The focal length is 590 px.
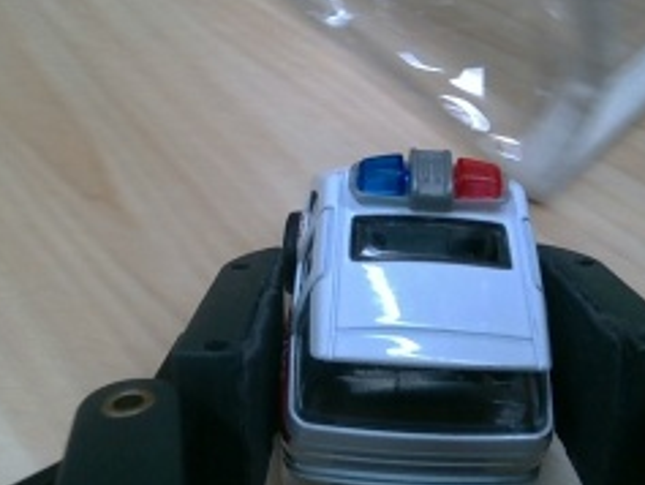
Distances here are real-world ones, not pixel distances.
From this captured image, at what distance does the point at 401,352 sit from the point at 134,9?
14.6cm

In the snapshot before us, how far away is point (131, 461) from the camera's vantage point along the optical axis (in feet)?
0.181

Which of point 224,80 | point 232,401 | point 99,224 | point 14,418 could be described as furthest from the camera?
point 224,80

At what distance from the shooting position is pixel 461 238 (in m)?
0.085

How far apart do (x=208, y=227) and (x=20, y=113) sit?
0.203 ft

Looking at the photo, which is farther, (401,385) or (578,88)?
(578,88)

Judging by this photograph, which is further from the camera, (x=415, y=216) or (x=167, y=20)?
(x=167, y=20)

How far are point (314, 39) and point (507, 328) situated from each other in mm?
118

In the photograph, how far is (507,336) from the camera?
7.3 centimetres

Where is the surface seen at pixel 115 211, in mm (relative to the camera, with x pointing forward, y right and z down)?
(136, -46, -7)

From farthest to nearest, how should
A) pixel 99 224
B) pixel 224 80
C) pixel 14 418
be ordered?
pixel 224 80 > pixel 99 224 > pixel 14 418

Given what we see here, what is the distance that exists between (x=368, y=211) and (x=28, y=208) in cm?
8.9

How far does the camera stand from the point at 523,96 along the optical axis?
0.153 metres

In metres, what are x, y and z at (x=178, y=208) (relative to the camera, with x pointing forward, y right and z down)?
(0.136, -0.032, -0.008)

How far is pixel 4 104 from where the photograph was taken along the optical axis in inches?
6.09

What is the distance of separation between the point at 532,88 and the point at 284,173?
70 mm

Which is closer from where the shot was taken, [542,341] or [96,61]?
[542,341]

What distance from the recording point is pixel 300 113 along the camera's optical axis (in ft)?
0.498

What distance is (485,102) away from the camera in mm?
152

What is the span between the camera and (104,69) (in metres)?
0.162

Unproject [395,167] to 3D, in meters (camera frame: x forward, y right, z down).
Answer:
(0.088, 0.011, -0.011)

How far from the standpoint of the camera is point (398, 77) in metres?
0.158
